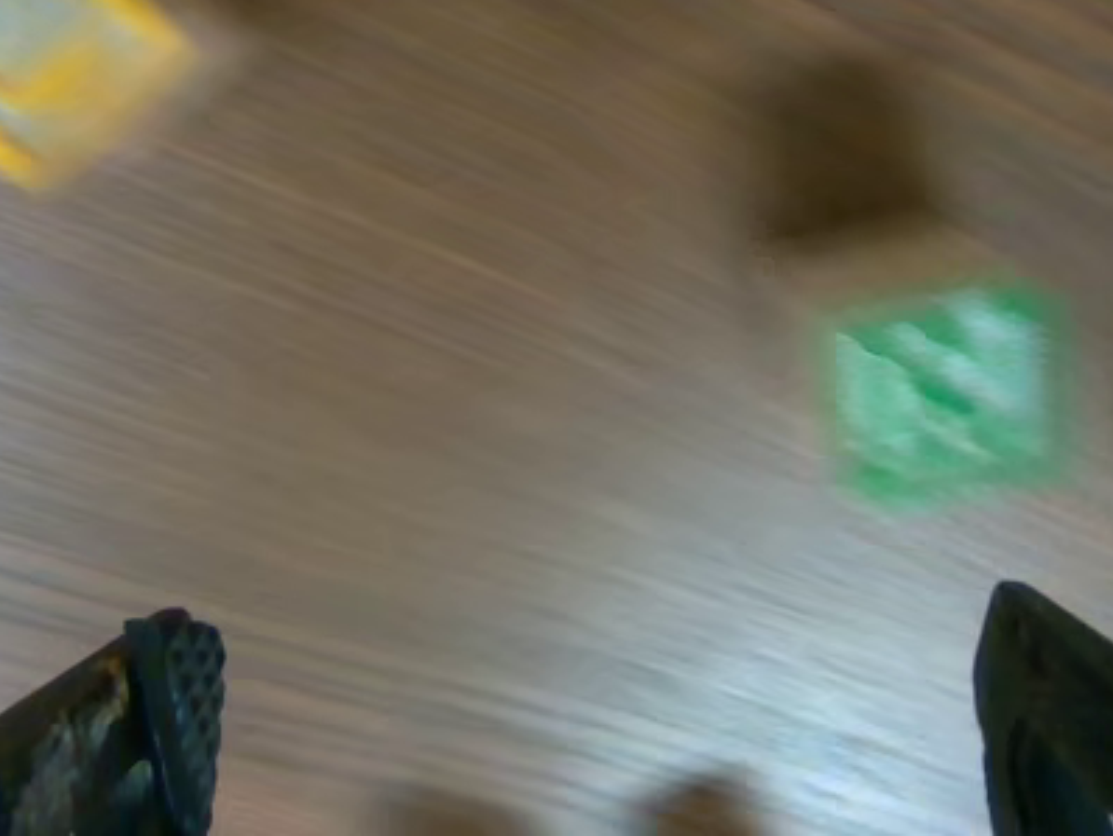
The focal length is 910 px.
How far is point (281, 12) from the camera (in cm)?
13.8
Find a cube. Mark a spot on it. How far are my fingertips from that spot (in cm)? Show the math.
Where the fingertips would meet: pixel (560, 656), depth ≈ 9.5 cm
Cube: pixel (932, 331), depth ≈ 13.0 cm
Ahead = object depth − fingertip depth = 13.0 − 9.5 = 3.5 cm
Right of the fingertips ≈ 5.3 cm
Down from the fingertips ≈ -3.4 cm
Total distance = √(ahead² + right² + down²) = √(3.5² + 5.3² + (-3.4)²) = 7.2 cm
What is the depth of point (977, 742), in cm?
18.9
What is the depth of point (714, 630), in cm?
17.8
